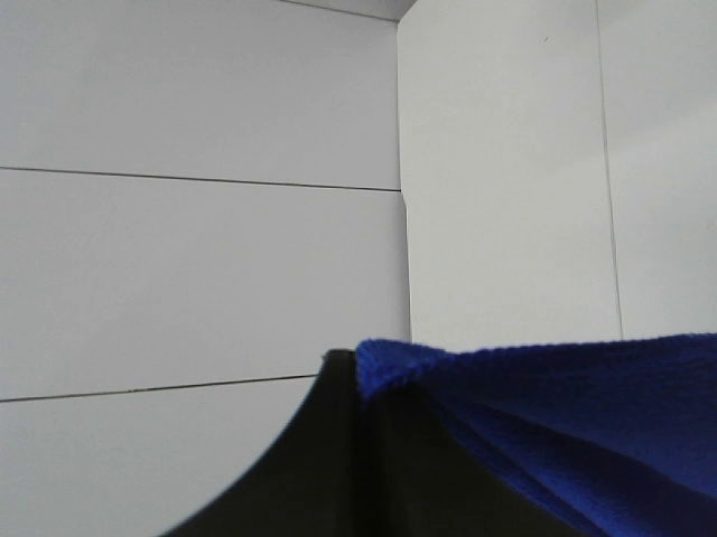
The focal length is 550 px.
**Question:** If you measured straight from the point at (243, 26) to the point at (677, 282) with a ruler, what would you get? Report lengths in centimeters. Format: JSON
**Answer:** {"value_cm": 91.5}

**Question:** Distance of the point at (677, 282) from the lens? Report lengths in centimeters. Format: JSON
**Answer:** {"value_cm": 62.3}

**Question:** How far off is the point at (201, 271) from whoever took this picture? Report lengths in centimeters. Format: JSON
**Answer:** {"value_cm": 103.9}

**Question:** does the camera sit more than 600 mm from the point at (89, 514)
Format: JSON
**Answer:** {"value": true}

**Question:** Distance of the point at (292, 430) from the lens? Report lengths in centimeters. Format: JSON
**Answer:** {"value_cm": 8.5}

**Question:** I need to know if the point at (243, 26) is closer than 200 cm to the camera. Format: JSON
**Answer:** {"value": true}

